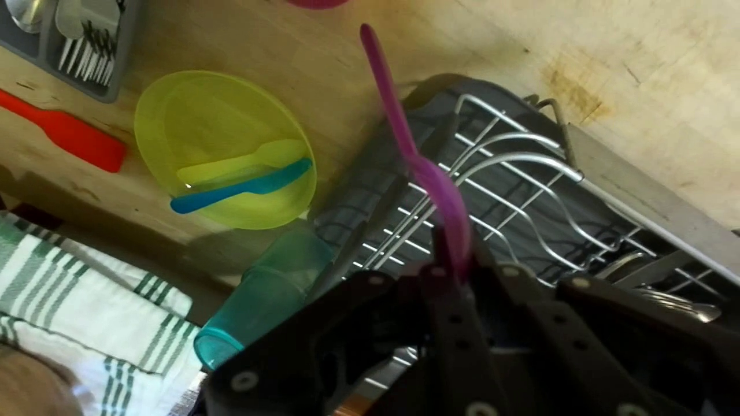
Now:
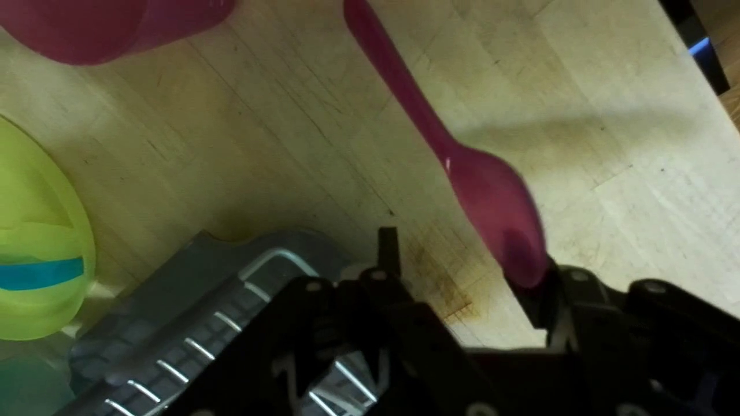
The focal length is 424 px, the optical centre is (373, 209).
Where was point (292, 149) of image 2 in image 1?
[441, 26]
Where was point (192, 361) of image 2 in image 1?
[408, 198]
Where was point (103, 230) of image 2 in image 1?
[313, 134]
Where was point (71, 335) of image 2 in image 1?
[304, 218]
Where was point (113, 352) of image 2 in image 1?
[341, 216]
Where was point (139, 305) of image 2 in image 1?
[353, 177]
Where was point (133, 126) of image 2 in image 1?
[320, 49]
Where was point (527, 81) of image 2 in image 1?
out of view
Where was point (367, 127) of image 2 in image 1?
out of view
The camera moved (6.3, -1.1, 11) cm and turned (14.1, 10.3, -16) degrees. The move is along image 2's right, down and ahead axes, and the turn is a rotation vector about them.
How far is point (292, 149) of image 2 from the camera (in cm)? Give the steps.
Same point in image 1: (441, 26)
Lens distortion: small
With the camera's turn undone = (441, 26) rotated by (-14.1, -10.3, 16) degrees = (393, 154)
Disparity in x = 393 − 292 = 101 px
Pixels from centre = 393 − 373 = 20 px
Depth = (focal length × move right − pixels from centre × move ahead) ÷ disparity = (424 × 6.3 − 20 × 11) ÷ 101 = (2671.2 − 220) ÷ 101 = 2451.2 ÷ 101 = 24.3 cm
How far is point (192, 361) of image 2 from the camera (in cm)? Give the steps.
Same point in image 1: (408, 198)
Lens distortion: small
With the camera's turn undone = (408, 198) rotated by (-14.1, -10.3, 16) degrees = (319, 302)
Disparity in x = 319 − 192 = 127 px
Pixels from centre = 319 − 373 = -54 px
Depth = (focal length × move right − pixels from centre × move ahead) ÷ disparity = (424 × 6.3 − (-54) × 11) ÷ 127 = (2671.2 − (-594)) ÷ 127 = 3265.2 ÷ 127 = 25.7 cm
